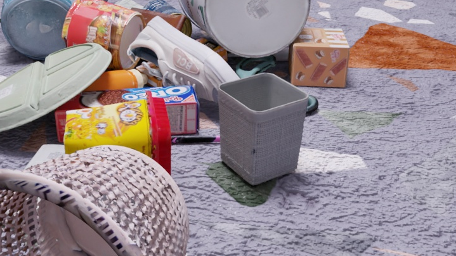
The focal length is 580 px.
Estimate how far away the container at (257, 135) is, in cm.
76.0
